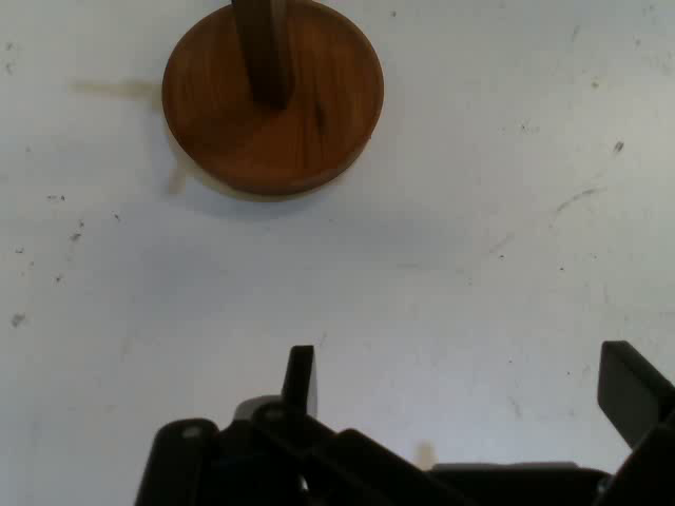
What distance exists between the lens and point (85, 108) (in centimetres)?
44.4

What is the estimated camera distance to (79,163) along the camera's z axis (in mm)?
427

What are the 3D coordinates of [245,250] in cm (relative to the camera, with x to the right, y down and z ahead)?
(-5.9, -0.1, 40.2)

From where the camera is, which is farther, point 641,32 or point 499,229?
point 641,32

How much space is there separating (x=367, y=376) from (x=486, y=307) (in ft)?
0.28

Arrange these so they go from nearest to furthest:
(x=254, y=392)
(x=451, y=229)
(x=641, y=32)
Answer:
(x=254, y=392) < (x=451, y=229) < (x=641, y=32)

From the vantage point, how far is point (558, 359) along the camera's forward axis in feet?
1.22

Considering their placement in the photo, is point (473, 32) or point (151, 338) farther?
point (473, 32)

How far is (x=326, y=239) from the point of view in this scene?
1.324ft

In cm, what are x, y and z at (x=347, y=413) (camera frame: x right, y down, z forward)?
(0.5, 9.2, 36.3)

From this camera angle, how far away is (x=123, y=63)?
0.46m

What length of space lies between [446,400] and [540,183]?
0.15m

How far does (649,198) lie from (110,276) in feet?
1.12

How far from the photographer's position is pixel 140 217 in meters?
0.41

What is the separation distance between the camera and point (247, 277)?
39.5 cm

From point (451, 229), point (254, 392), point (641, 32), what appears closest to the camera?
point (254, 392)

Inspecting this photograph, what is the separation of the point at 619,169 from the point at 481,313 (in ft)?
0.45

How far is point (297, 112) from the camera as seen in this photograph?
43.0 cm

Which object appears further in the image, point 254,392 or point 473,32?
point 473,32

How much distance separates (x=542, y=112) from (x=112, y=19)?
317 mm

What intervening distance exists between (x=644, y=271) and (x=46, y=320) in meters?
0.36

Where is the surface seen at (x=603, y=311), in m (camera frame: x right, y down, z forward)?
(0.158, 0.035, 0.383)

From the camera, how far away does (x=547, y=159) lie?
42.3cm
